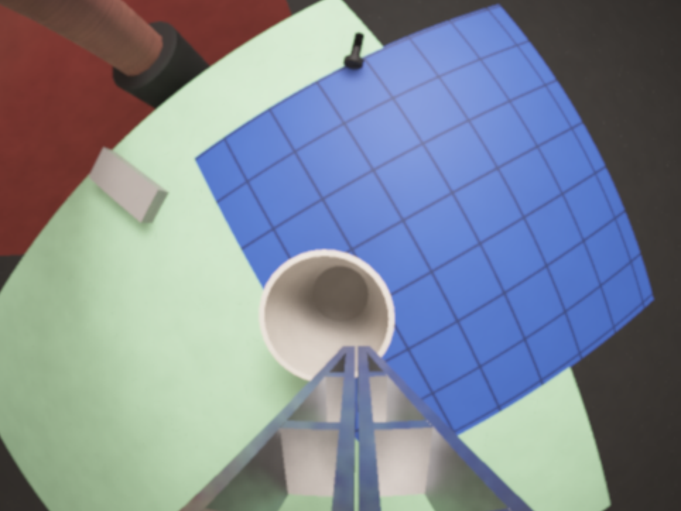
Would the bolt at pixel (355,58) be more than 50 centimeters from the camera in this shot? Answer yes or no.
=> no
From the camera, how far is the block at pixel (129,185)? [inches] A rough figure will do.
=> The camera is 12 inches from the block at pixel (129,185).
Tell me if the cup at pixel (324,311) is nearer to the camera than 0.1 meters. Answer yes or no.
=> no
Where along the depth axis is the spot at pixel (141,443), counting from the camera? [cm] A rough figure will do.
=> 32 centimeters or so.
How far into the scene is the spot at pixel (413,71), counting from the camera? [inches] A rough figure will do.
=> I'd estimate 11 inches.
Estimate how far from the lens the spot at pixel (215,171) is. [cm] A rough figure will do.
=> Close to 31 centimeters.
